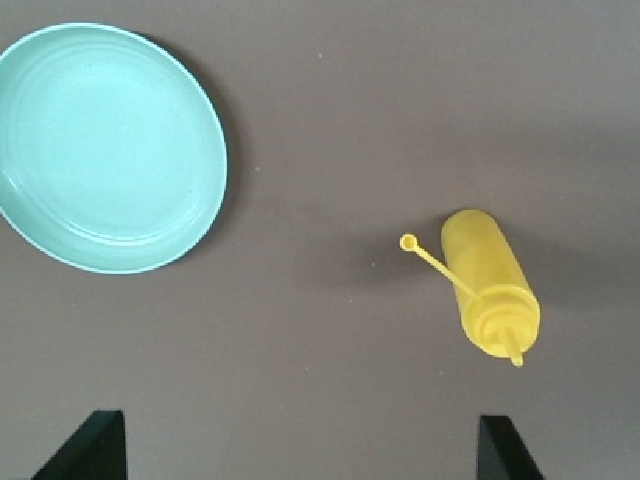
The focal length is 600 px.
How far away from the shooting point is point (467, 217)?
0.471 metres

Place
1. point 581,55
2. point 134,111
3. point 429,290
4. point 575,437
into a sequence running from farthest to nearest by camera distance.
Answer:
point 575,437
point 429,290
point 134,111
point 581,55

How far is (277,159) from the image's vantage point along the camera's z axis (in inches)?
19.04

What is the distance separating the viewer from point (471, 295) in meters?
0.363

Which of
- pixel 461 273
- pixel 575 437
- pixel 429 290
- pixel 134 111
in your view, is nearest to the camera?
pixel 461 273

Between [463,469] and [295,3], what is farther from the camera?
[463,469]

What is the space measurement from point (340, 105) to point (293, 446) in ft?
1.089

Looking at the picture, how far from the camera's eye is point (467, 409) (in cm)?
56.1

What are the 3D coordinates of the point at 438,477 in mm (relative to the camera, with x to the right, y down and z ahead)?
(116, 231, 594)

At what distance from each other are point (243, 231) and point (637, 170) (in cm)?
32.2

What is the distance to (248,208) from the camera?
0.501 metres

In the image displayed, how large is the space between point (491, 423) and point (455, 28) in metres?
0.358

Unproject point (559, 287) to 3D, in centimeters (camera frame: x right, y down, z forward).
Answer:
(20.4, 4.0, 50.5)

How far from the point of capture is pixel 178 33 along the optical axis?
45.2cm

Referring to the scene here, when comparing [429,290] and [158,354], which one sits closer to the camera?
[429,290]

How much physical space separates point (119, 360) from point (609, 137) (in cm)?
46.7

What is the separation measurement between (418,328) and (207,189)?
0.712ft

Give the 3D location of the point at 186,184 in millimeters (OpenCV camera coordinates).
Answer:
(-108, -45, 491)

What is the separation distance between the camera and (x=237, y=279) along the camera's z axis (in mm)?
528

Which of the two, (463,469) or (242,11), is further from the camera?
(463,469)

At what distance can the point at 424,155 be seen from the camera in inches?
18.56

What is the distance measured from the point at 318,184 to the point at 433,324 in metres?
0.162

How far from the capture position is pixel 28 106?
476 mm
